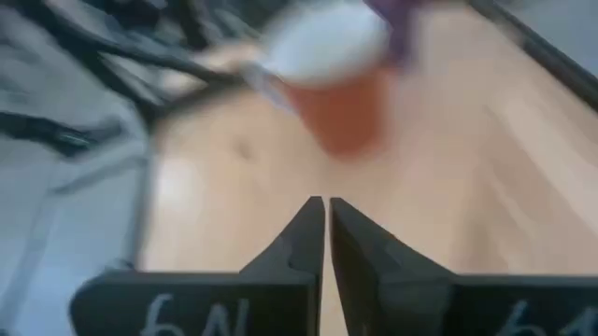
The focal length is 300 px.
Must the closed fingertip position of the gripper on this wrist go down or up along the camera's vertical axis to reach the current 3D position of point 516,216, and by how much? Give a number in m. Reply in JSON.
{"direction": "down", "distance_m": 0.038}

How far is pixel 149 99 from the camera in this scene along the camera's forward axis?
2.317ft

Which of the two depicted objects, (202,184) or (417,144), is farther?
(202,184)

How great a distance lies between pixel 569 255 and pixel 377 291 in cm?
37.6

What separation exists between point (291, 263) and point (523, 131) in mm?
463

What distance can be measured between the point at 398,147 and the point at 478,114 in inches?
4.88

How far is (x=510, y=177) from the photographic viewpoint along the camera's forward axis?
38.0cm

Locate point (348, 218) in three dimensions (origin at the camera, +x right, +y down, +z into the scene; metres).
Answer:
(0.015, 0.015, 0.091)

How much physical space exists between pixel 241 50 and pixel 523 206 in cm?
68.7

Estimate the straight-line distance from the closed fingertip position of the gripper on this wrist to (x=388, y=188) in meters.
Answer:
0.350

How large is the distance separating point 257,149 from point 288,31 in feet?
1.065

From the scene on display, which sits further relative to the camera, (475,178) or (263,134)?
(263,134)

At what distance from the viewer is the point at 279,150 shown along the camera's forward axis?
0.554 meters

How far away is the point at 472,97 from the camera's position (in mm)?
464

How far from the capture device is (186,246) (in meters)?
0.512

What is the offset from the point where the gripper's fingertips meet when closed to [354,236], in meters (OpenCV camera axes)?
(0.004, -0.001, -0.031)

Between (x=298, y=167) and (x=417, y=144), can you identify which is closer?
(x=417, y=144)

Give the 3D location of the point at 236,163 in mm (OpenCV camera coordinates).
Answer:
(-118, -8, 577)

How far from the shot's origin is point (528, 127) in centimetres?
40.6

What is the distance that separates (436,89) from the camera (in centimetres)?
49.9

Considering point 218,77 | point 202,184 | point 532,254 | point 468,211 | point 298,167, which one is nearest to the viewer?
point 532,254

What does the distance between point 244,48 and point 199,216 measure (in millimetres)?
463

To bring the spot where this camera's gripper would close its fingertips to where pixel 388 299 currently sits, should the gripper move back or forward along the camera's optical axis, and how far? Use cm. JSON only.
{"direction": "back", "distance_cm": 5.1}

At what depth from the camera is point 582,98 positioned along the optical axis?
0.399 m

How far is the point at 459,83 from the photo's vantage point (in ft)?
1.598

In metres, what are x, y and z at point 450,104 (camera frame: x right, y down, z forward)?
(0.238, -0.100, 0.472)

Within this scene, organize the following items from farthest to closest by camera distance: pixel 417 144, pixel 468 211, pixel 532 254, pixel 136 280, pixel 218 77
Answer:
pixel 218 77 > pixel 417 144 > pixel 468 211 > pixel 532 254 > pixel 136 280
